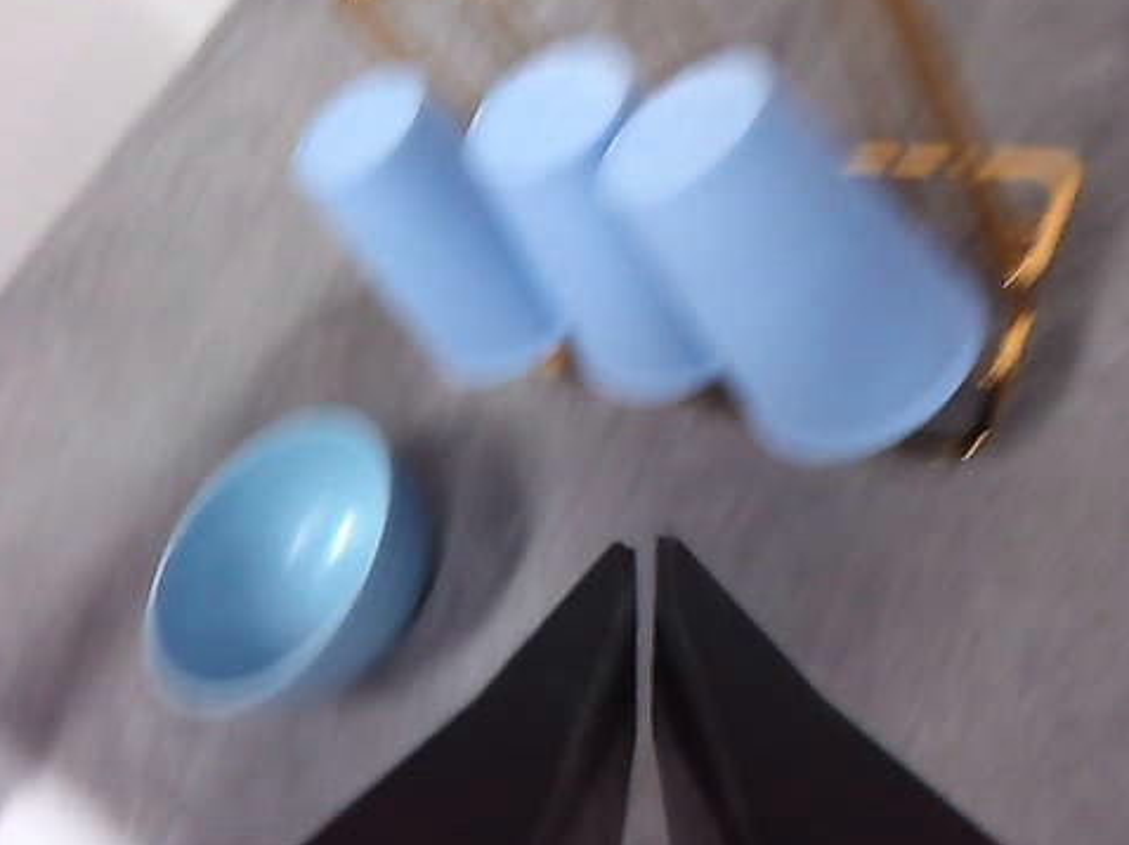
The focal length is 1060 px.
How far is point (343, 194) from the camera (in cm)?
37.8
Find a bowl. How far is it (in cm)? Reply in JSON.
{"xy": [298, 555], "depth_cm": 47.1}
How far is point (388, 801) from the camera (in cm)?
7.3
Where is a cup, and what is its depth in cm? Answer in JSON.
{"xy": [839, 315], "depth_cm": 28.2}
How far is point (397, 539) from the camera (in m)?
0.41
